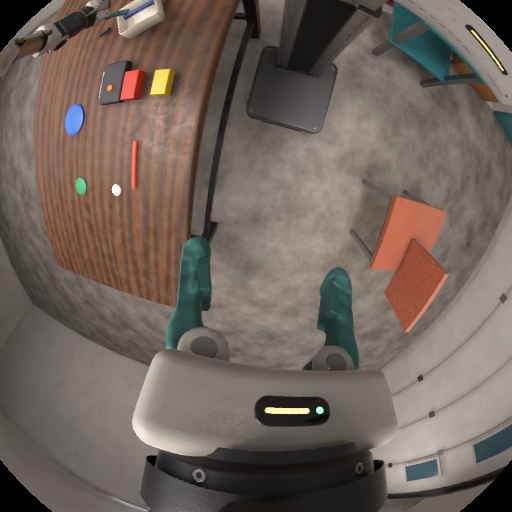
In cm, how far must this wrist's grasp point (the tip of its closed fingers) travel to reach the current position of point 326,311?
4.6

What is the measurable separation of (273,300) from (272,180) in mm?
1117

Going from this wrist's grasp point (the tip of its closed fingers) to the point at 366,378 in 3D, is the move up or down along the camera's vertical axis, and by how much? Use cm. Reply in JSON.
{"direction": "down", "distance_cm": 3.1}

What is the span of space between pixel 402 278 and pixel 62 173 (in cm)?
181.6

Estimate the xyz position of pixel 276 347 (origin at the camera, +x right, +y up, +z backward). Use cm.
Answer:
(26.5, -118.5, -235.8)

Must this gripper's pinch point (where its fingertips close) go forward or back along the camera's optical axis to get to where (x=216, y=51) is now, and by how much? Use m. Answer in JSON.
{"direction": "forward", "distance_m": 0.183}

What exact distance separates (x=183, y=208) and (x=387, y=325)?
8.858 feet

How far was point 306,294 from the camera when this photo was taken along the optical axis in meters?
1.798

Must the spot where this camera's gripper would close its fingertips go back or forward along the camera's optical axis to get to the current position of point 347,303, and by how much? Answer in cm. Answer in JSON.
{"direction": "back", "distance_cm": 2.4}

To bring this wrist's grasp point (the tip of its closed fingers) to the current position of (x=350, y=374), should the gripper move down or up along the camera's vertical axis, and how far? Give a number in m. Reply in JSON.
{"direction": "down", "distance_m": 0.029}

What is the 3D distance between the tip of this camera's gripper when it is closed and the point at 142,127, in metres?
0.587

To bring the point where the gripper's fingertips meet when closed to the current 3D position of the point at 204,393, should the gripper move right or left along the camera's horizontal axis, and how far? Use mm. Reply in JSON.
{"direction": "left", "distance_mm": 20}

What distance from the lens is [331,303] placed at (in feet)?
0.308

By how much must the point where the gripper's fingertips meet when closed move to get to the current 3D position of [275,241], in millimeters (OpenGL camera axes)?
(141, 117, -1379)

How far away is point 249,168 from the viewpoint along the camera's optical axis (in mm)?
1206

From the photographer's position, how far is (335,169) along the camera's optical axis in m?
1.165

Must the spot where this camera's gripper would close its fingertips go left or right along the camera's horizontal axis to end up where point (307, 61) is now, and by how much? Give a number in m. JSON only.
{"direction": "right", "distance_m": 0.211}

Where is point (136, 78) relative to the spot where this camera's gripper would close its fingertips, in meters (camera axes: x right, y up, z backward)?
(-0.328, 0.481, -0.179)

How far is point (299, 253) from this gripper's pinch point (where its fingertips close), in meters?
1.468

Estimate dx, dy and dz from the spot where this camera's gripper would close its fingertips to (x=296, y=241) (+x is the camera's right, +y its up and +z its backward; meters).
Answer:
(0.303, 0.118, -1.369)
